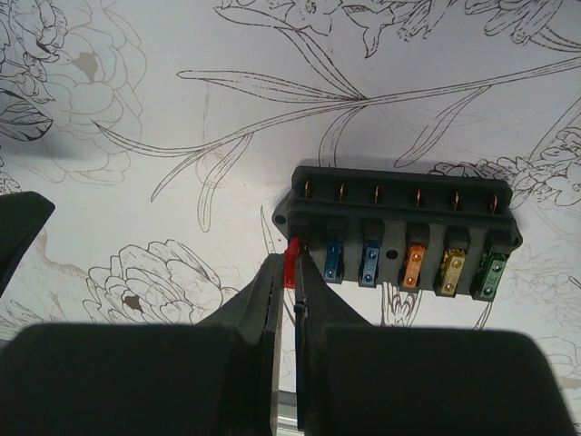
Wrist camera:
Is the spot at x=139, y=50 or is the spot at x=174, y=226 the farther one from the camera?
spot at x=174, y=226

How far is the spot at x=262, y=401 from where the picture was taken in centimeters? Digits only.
6.3

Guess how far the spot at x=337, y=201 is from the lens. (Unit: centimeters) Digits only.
15.5

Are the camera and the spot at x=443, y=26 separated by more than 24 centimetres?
No.

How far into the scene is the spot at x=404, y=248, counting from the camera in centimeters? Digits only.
15.3

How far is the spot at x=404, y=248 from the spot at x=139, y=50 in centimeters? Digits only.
14.5

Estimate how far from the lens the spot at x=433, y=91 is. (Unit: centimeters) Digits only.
14.0

